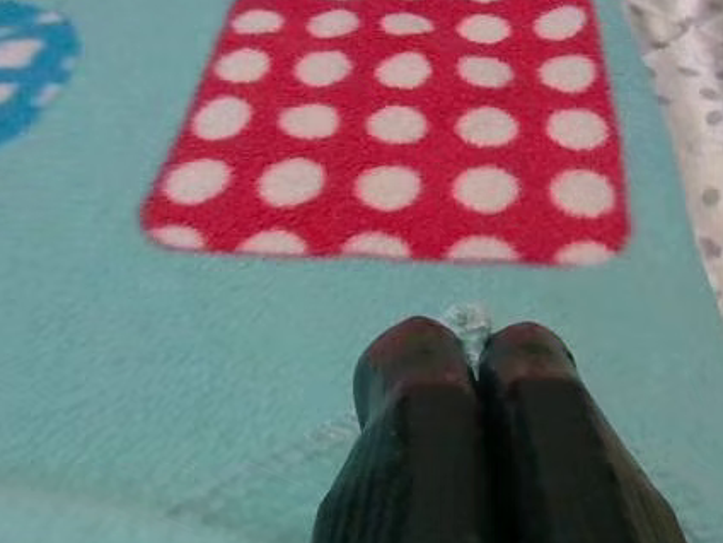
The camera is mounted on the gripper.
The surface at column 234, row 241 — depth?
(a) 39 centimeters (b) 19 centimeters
b

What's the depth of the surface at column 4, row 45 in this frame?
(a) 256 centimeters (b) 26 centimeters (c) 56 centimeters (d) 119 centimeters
b

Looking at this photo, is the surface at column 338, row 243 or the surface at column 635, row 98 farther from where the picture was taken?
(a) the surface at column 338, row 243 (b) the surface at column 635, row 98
b

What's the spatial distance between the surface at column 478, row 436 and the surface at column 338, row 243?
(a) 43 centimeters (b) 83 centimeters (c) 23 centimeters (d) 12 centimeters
d

